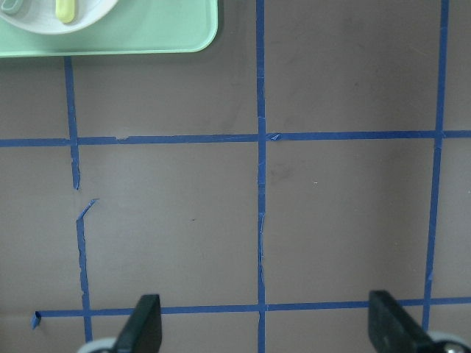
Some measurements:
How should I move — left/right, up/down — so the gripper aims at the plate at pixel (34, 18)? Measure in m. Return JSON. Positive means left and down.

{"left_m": 0.262, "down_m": -0.226}

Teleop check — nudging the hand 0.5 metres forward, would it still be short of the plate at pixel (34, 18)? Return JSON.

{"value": false}

